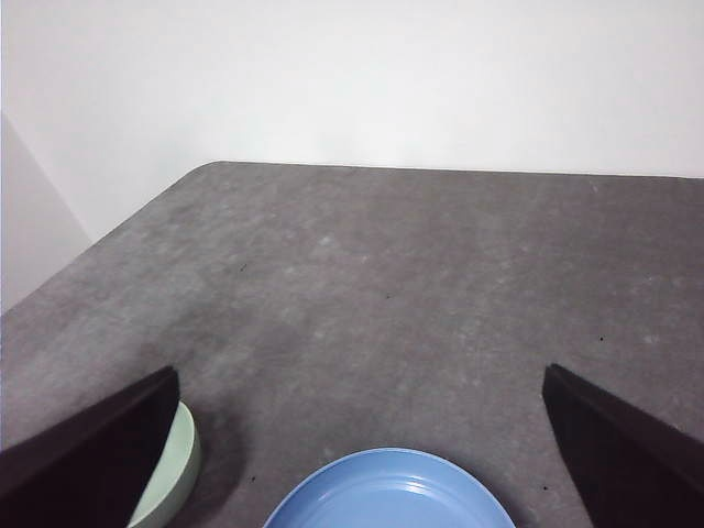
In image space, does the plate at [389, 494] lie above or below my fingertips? Below.
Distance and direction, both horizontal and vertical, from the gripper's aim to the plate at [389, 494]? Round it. Right 2cm; down 26cm.
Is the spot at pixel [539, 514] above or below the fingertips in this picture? Below.
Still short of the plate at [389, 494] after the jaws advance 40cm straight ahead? No.
